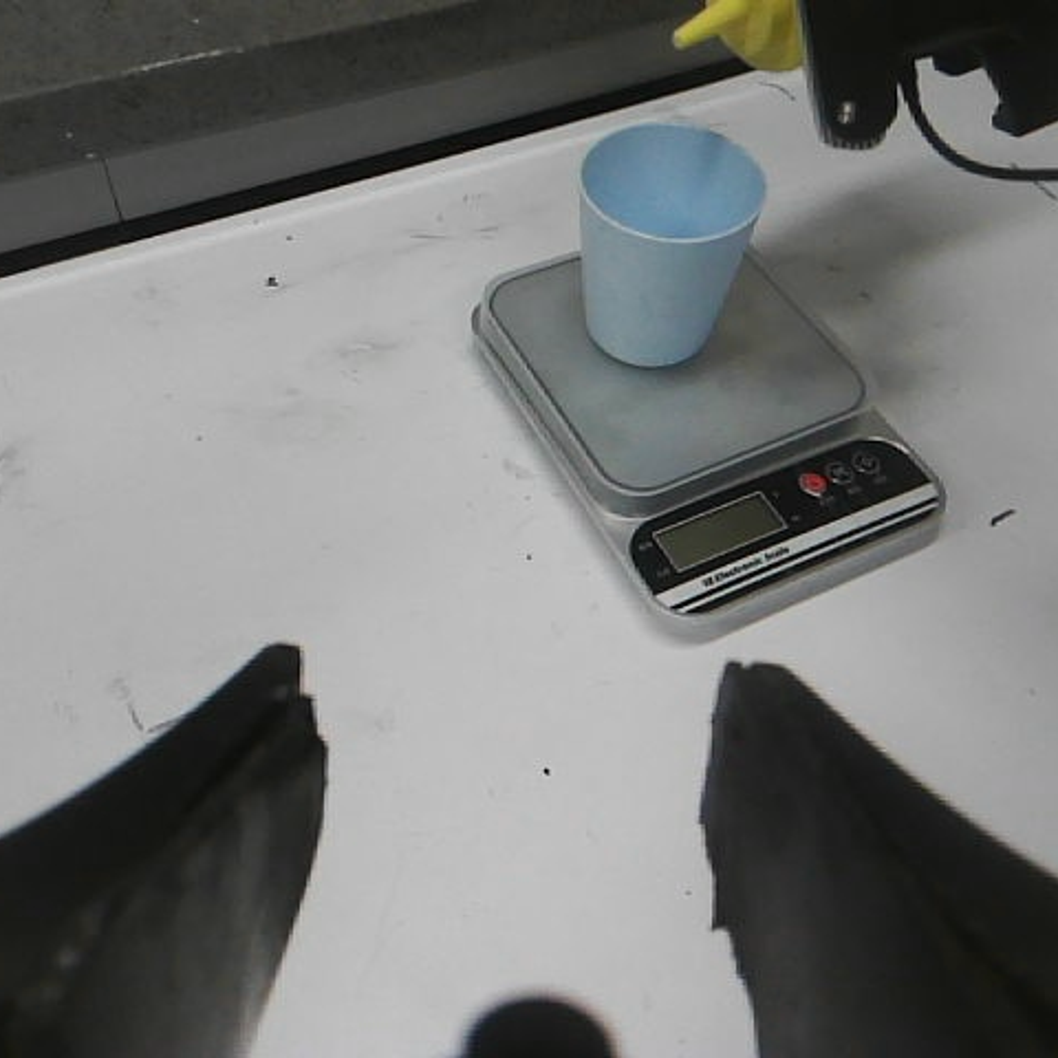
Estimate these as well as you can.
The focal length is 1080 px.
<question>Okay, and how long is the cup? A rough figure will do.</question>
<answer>About 101 mm.</answer>
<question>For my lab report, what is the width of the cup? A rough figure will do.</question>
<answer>About 65 mm.</answer>
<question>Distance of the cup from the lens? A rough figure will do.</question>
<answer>About 473 mm.</answer>
